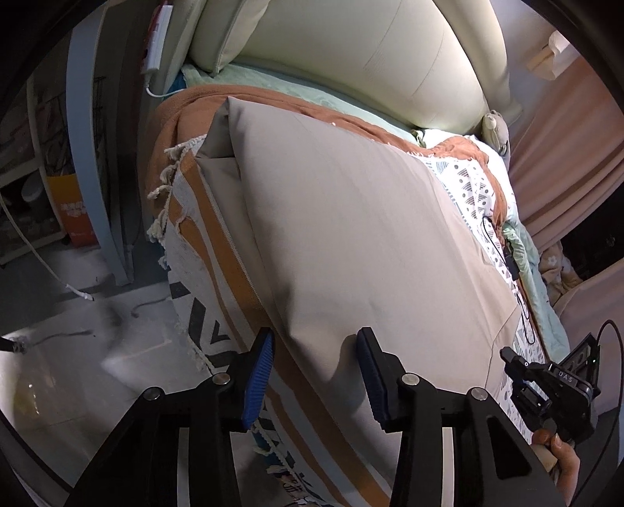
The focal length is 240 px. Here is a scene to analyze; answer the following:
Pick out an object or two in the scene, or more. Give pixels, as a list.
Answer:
- bed (546, 312)

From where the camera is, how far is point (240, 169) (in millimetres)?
129

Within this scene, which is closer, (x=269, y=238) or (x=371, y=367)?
(x=371, y=367)

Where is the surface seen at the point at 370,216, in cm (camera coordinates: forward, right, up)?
(16.4, 4.0, 3.9)

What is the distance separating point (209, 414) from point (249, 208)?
0.345ft

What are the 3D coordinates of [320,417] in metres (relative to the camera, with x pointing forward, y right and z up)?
(0.127, 0.004, -0.089)

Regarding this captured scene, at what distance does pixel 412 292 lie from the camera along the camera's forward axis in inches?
6.17

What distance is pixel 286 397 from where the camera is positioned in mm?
141

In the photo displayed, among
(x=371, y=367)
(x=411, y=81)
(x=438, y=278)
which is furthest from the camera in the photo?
(x=411, y=81)

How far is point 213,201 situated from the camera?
15.1cm

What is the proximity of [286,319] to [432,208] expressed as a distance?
0.788ft

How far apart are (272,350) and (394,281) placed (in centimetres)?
8.7

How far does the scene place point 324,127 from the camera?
7.20 inches

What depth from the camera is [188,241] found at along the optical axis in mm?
177

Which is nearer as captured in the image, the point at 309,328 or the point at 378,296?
the point at 309,328

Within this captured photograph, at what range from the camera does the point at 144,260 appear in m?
0.50

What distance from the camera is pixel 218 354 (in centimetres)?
19.9

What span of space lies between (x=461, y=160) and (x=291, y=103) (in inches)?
24.28
